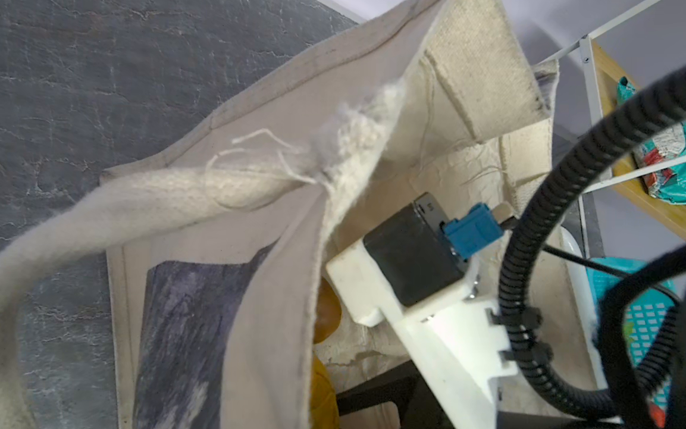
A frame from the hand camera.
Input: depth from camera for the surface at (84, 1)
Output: approximately 34.8 centimetres
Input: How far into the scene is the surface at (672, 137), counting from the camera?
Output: approximately 52.9 centimetres
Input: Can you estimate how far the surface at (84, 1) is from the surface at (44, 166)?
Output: approximately 15.8 centimetres
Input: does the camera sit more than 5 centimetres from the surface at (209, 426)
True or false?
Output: true
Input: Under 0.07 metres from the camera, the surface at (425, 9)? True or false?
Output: false
